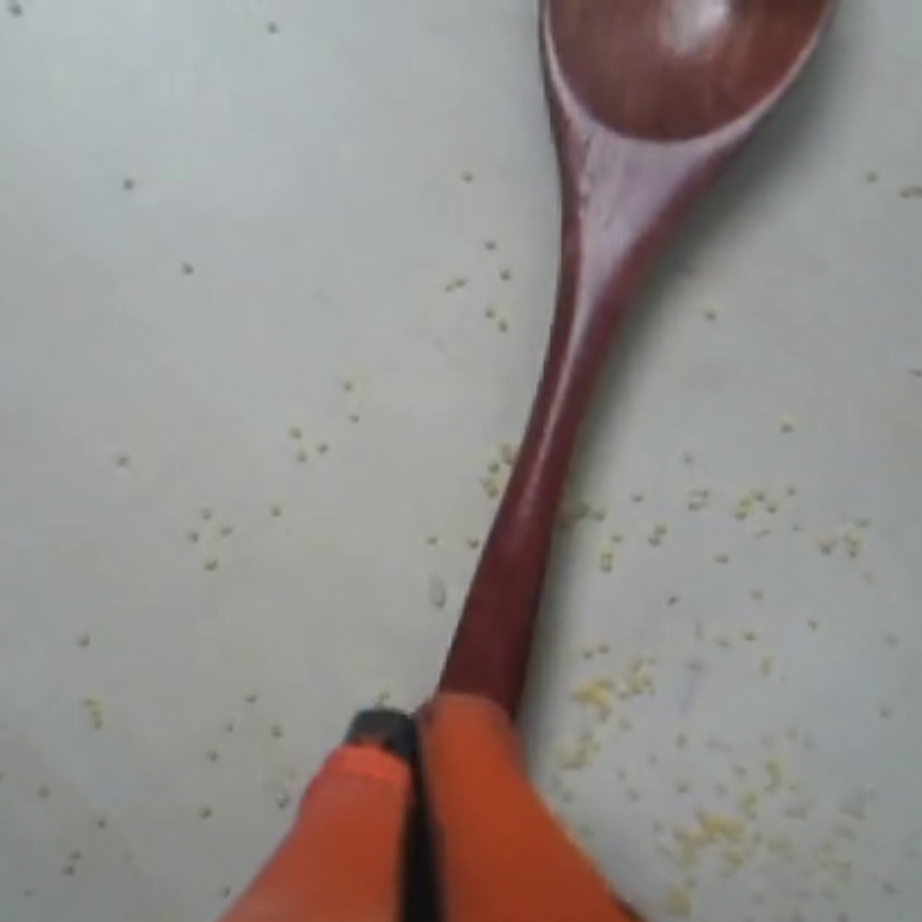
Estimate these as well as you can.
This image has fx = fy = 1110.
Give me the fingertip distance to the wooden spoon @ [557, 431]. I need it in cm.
The gap is 6.2 cm.

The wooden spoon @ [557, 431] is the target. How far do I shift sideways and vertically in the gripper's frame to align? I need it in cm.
It's 2.1 cm to the right and 2.6 cm up in the gripper's frame.

